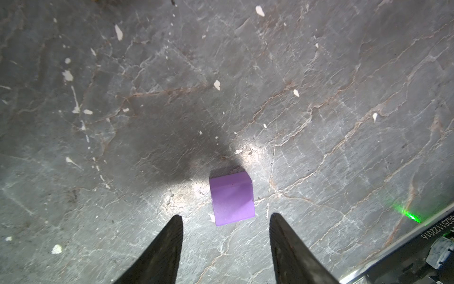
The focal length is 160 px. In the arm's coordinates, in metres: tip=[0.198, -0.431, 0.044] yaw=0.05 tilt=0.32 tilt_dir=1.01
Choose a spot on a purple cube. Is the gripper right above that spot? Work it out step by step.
Purple cube: at (232, 193)
Going straight down, the gripper lands at: (220, 206)
Offset right in the picture ≈ 0.008 m
Offset up in the picture ≈ 0.009 m
Picture right, in the arm's axes = (cos(yaw), sin(yaw)) = (cos(0.05), sin(0.05)) = (0.999, 0.050)
Picture up, in the arm's axes = (-sin(yaw), cos(yaw)) = (-0.050, 0.999)
Move = offset right * picture right + offset up * picture up = 0.008 * (0.999, 0.050) + 0.009 * (-0.050, 0.999) = (0.008, 0.009) m
Target = tip + move = (0.198, -0.431) + (0.008, 0.009) = (0.206, -0.422) m
Distance to move = sqrt(0.008^2 + 0.009^2) = 0.012 m
Lined up (within 0.02 m)? 0.012 < 0.02, so yes
